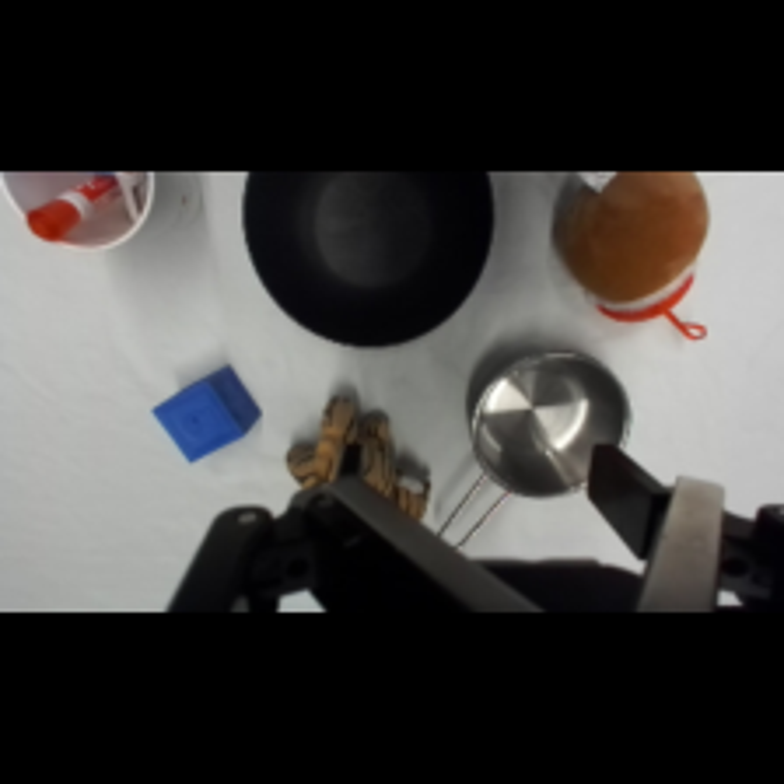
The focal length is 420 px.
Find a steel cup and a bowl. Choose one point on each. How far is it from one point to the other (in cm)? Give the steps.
Steel cup: pixel (547, 421), depth: about 40.6 cm
Bowl: pixel (369, 246), depth: about 35.8 cm
Gap across the image: about 22.6 cm
Depth gap = 40.6 - 35.8 = 4.8 cm
Total distance = sqrt(gap across the image^2 + depth gap^2) = sqrt(22.6^2 + 4.8^2) = 23.1 cm
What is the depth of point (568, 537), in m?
0.450
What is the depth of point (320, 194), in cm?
34.5
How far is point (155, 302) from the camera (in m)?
0.372
